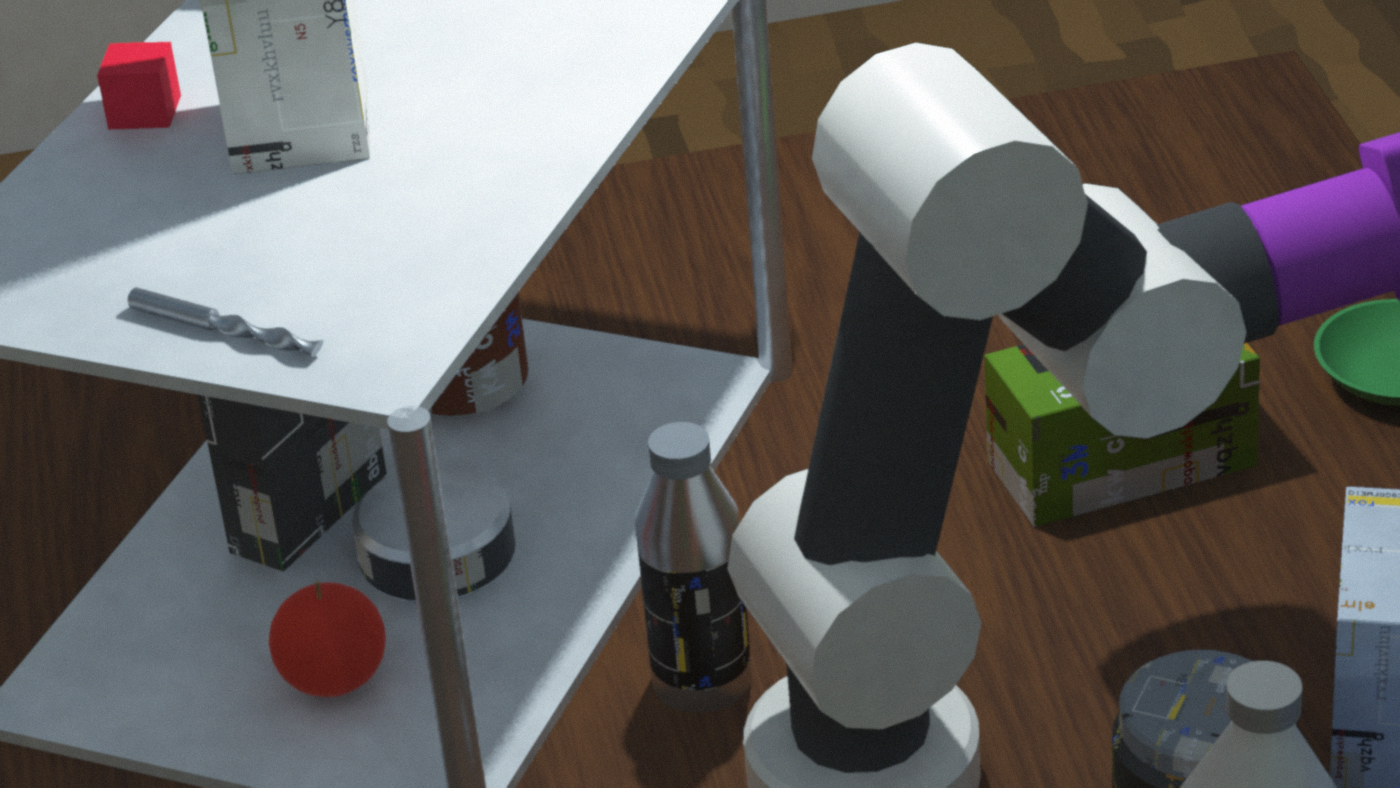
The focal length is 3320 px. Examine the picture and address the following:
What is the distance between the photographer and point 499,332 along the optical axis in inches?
73.67

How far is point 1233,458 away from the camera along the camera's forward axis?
5.935 ft

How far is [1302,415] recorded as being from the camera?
1853mm

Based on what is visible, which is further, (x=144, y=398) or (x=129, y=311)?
(x=144, y=398)

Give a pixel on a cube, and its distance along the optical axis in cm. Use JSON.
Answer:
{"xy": [139, 85], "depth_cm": 167.4}

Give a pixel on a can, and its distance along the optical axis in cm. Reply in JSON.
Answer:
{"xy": [467, 527], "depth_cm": 175.6}

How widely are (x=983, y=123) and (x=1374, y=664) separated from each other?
0.307 metres

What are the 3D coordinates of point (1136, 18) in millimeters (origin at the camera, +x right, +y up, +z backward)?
(507, 436, -3851)

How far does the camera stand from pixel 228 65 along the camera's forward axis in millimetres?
1609

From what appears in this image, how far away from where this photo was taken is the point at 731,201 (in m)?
2.078

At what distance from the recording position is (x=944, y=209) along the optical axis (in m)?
1.407

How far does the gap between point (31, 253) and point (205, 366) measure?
0.470ft

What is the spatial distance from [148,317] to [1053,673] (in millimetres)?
494

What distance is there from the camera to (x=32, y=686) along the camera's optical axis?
1.732 m

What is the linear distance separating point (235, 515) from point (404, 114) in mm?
254

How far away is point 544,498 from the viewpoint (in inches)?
72.04

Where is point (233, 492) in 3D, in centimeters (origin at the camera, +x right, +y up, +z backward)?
(-25.0, -5.3, -177.8)

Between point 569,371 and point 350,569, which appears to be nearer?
point 350,569

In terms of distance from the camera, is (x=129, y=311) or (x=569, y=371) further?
(x=569, y=371)
